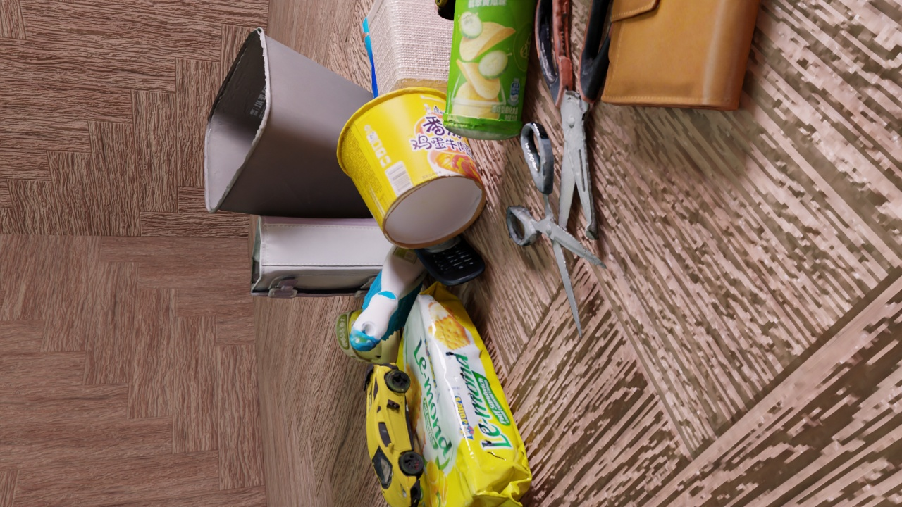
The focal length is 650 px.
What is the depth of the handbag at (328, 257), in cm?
89.2
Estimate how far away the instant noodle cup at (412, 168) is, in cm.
65.2
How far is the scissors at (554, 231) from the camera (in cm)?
49.9
